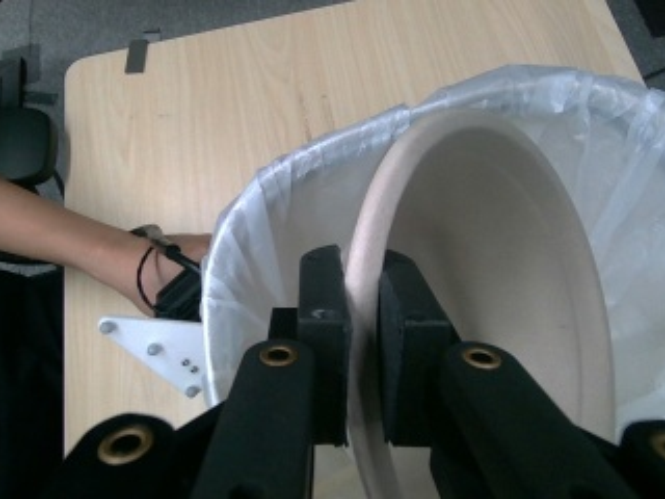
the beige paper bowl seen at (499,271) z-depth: 18.8 cm
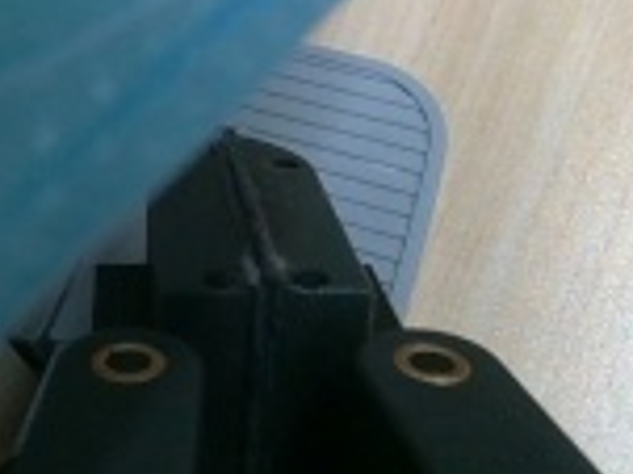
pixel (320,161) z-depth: 13.0 cm
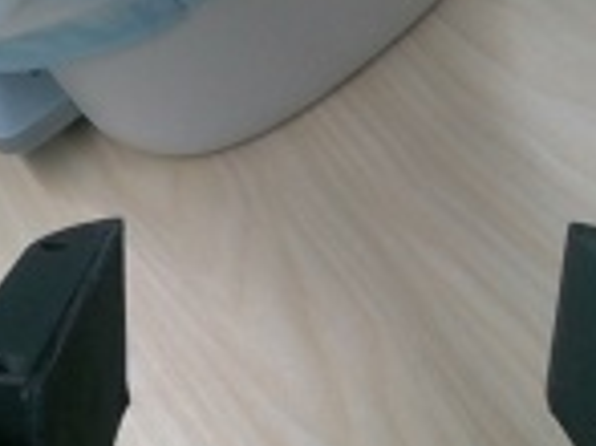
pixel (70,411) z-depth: 7.9 cm
